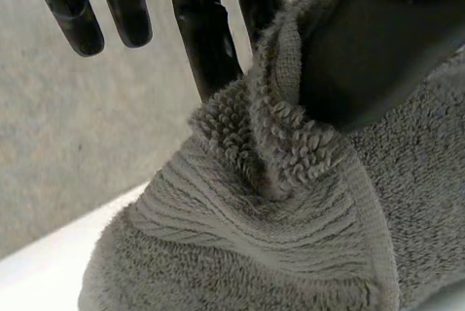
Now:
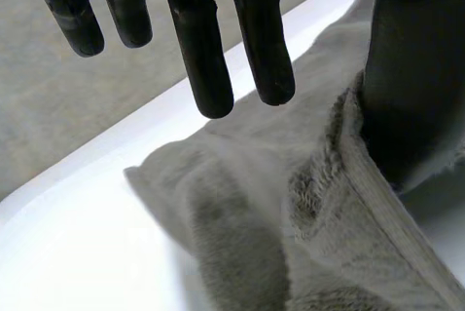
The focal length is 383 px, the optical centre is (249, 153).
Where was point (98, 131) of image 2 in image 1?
[29, 240]
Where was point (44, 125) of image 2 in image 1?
out of view
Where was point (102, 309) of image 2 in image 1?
out of view
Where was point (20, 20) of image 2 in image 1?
out of view
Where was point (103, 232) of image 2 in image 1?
out of view
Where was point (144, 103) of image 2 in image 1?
[86, 212]
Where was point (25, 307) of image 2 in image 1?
out of view
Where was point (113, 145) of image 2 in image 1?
[37, 264]
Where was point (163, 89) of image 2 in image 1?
[110, 198]
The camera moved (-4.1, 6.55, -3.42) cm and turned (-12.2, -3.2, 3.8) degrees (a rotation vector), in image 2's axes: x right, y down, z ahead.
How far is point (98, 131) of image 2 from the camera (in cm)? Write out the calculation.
Match in image 1: (29, 240)
Lens distortion: small
With the camera's turn undone = (29, 240) rotated by (12.2, 3.2, -3.8) degrees = (65, 169)
Disparity in y = 169 - 131 = 38 px
Pixels from centre = 169 - 153 = 16 px
Depth = (focal length × move down - pixels from centre × move ahead) / disparity = (383 × 6.55 - 16 × (-3.42)) / 38 = (2508.65 - (-54.72)) / 38 = 2563.37 / 38 = 67.5 cm
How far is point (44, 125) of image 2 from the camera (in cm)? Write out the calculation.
Match in image 1: out of view, so can't triangulate
Depth by eye ≈ 63.2 cm
